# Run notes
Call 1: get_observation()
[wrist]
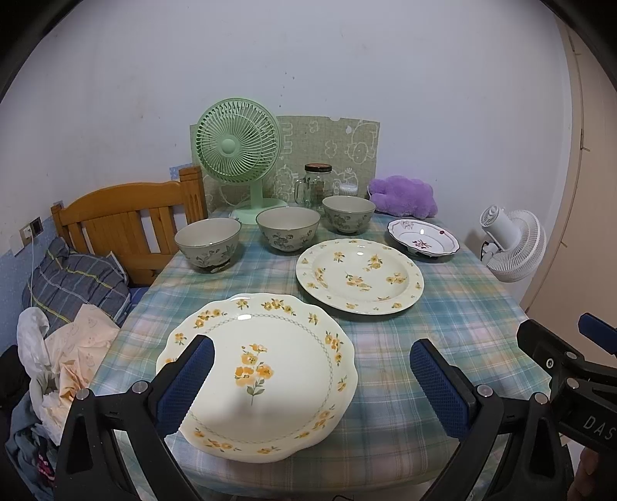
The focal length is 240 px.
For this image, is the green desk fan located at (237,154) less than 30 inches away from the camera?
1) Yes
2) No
1) Yes
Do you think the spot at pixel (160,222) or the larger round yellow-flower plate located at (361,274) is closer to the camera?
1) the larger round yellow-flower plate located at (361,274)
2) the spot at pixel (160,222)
1) the larger round yellow-flower plate located at (361,274)
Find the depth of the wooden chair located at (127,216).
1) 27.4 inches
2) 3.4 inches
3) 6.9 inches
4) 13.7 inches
1) 27.4 inches
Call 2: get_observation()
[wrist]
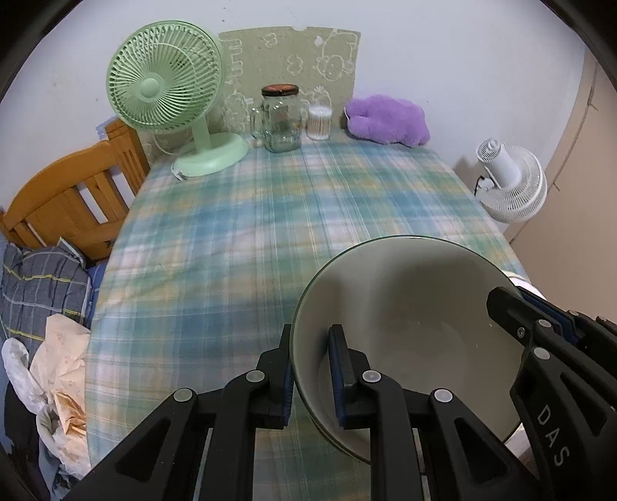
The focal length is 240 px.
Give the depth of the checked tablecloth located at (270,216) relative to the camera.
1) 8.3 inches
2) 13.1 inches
2) 13.1 inches
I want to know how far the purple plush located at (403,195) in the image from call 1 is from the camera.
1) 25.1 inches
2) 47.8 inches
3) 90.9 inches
1) 25.1 inches
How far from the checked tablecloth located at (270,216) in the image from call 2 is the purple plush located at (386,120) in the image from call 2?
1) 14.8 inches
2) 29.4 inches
1) 14.8 inches
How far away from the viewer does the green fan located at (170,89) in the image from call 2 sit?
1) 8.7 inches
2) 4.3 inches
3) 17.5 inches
1) 8.7 inches
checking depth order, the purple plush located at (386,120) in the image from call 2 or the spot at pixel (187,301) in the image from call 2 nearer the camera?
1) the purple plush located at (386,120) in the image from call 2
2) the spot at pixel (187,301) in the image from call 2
2) the spot at pixel (187,301) in the image from call 2
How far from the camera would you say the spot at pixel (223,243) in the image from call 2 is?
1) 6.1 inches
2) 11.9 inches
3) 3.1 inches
2) 11.9 inches
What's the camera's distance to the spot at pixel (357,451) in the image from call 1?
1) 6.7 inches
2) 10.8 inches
1) 6.7 inches
